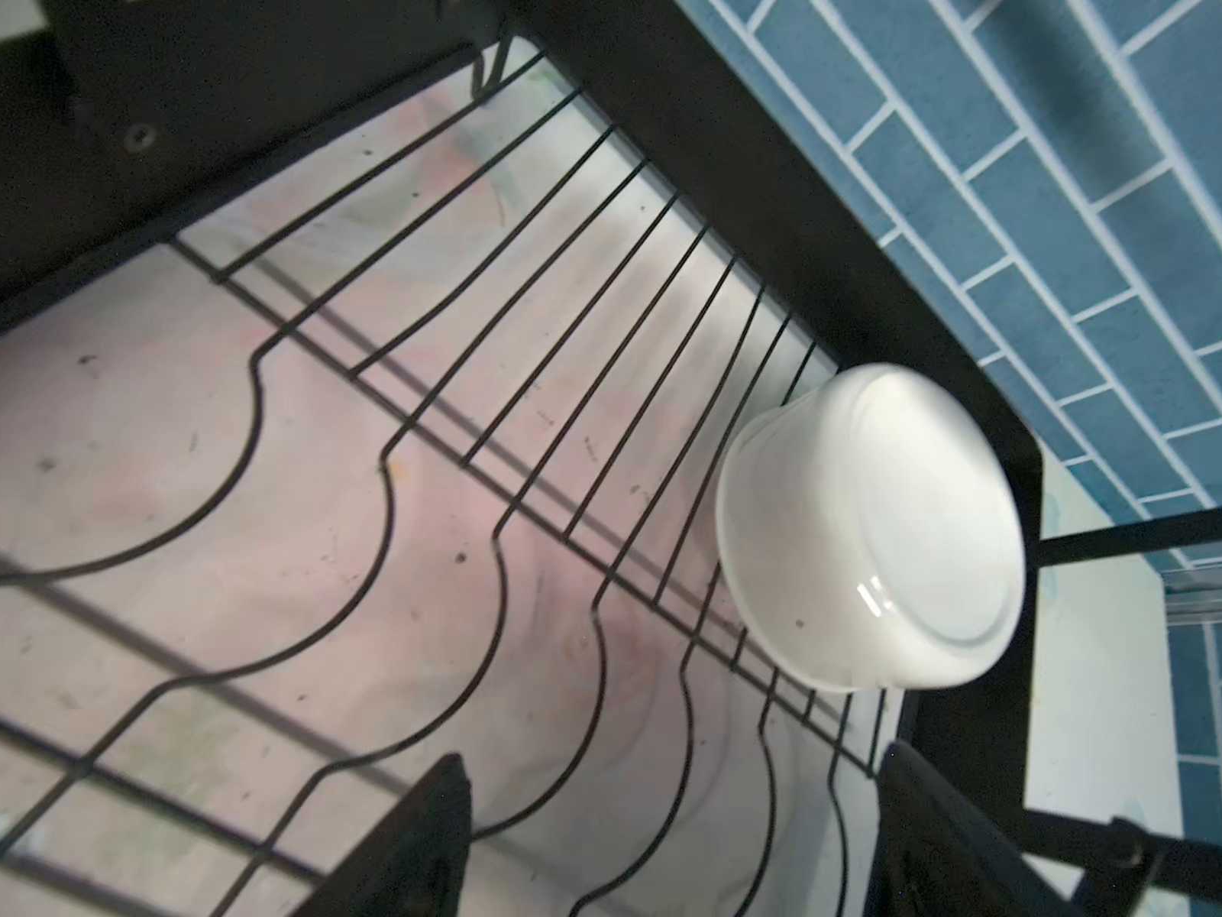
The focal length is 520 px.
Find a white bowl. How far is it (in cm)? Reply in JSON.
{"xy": [866, 510], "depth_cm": 15.5}
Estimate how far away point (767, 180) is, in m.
0.204
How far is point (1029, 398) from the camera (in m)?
0.418
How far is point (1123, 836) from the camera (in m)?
0.138
